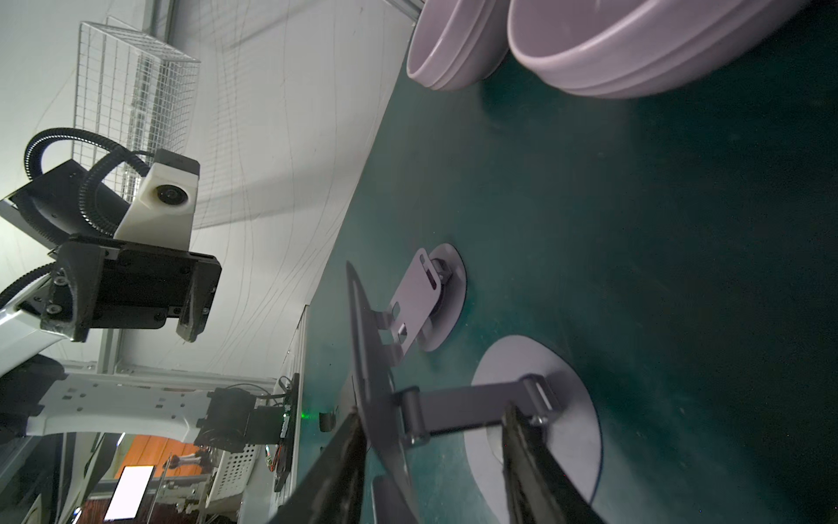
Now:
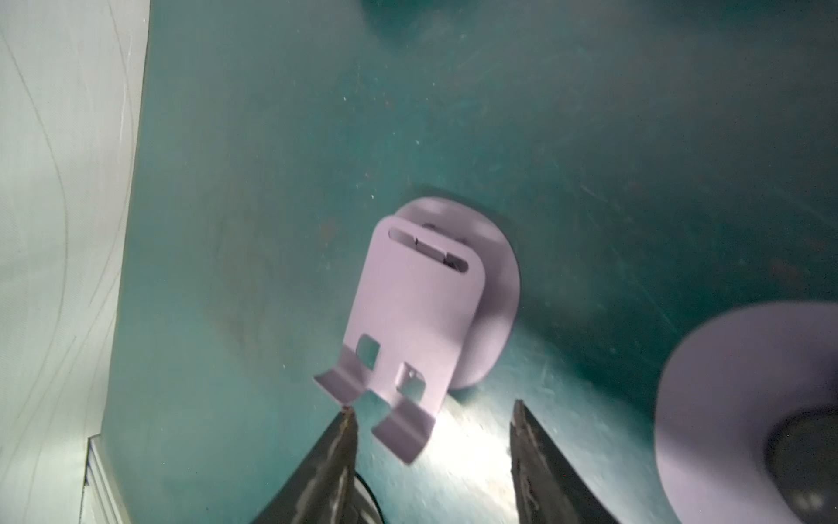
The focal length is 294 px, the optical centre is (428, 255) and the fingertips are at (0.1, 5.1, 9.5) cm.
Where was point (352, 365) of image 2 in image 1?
[389, 314]
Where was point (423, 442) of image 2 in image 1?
[396, 363]
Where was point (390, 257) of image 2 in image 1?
[416, 269]
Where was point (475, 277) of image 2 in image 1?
[436, 293]
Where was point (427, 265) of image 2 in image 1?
[425, 280]
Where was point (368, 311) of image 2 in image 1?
[402, 291]
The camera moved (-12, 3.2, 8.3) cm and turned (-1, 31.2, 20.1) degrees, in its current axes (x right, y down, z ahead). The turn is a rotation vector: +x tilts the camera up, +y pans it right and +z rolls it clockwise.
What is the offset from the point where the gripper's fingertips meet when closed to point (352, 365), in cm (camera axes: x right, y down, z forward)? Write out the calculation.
Match in image 1: (389, 314)
Lens distortion: small
Without the rotation = (389, 314) rotated by (1, -31.2, -20.1) degrees = (228, 367)
Shift in x = 228 - 352 = -124 px
Pixels from centre = 228 - 428 = -200 px
Depth = (focal length · move right - pixels from centre · move ahead) / shift = (294 · (-12) - (-200) · 8.3) / (-124) = (-3528 - (-1660)) / (-124) = -1868 / (-124) = 15.1 cm
Right of the camera ≈ -3.9 cm
Down from the camera ≈ 5.3 cm
Offset = (right, down, depth) - fingertips = (-3.9, 5.3, 15.1) - (0.1, 5.1, 9.5) = (-4.0, 0.2, 5.6) cm
Is that point where the fingertips would close? no
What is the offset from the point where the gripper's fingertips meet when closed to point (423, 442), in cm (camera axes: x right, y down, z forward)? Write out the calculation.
Match in image 1: (396, 363)
Lens distortion: small
Without the rotation = (396, 363) rotated by (1, -31.2, -20.1) degrees = (261, 415)
Shift in x = 261 - 423 = -162 px
Pixels from centre = 261 - 428 = -167 px
Depth = (focal length · move right - pixels from centre · move ahead) / shift = (294 · (-12) - (-167) · 8.3) / (-162) = (-3528 - (-1386.1)) / (-162) = -2141.9 / (-162) = 13.2 cm
Right of the camera ≈ -0.2 cm
Down from the camera ≈ 7.8 cm
Offset = (right, down, depth) - fingertips = (-0.2, 7.8, 13.2) - (0.1, 5.1, 9.5) = (-0.3, 2.7, 3.7) cm
Is that point where the fingertips would close? no
